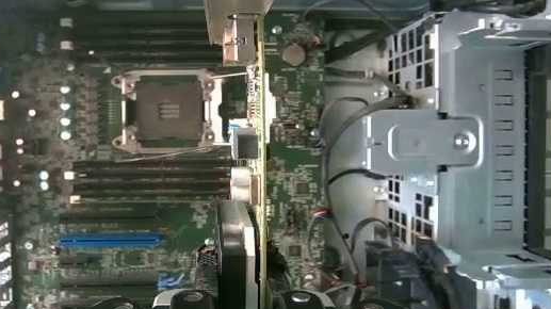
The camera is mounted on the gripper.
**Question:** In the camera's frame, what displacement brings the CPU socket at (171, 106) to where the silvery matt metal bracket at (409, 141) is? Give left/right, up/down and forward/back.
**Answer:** right 18.5 cm / down 3.2 cm / back 7.2 cm

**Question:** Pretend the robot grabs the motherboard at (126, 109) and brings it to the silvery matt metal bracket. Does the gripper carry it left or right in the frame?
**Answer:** right

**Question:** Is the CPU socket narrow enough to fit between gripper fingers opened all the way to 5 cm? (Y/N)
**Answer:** N

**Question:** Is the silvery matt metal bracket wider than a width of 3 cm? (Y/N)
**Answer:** Y

